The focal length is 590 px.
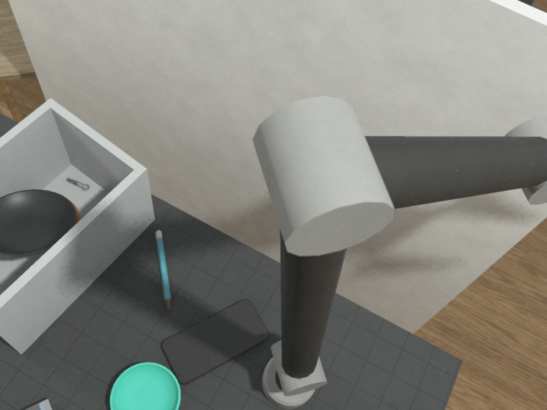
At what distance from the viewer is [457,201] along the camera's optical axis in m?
1.042

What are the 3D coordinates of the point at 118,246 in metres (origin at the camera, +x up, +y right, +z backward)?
(-0.068, -0.254, -0.967)

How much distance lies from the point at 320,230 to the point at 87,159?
0.757 m

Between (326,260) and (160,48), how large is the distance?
2.736 feet

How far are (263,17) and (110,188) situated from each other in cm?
38.9

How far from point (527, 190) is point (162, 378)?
0.595 m

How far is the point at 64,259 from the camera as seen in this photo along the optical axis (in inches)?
32.77

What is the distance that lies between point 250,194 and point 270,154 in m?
1.077

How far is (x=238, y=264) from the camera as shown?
100.8 centimetres

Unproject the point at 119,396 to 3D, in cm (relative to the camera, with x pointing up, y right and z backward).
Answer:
(-28.5, -22.8, -87.6)

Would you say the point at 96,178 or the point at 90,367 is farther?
the point at 96,178

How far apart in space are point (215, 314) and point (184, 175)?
604 mm

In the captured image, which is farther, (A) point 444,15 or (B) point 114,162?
(B) point 114,162

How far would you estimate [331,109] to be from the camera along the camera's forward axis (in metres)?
0.320

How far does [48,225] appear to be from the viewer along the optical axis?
0.920 metres

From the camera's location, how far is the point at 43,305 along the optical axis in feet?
2.835

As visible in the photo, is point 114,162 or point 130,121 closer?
point 114,162

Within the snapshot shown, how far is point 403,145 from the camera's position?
0.365 meters

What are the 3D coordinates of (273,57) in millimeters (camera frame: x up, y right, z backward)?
(245, 1, -977)

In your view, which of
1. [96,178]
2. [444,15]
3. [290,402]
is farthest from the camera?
[96,178]

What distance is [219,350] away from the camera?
36.52 inches

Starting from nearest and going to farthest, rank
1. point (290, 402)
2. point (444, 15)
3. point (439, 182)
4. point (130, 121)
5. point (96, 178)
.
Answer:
point (439, 182), point (444, 15), point (290, 402), point (96, 178), point (130, 121)

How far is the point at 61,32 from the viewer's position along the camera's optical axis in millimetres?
1237
